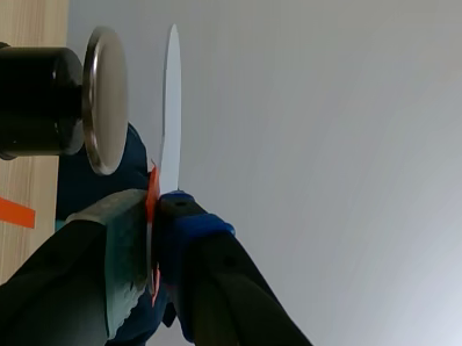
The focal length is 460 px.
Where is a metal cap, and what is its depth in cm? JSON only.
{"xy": [105, 99], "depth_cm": 14.7}
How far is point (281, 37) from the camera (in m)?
0.954
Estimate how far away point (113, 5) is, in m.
0.933
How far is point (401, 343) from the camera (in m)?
1.379
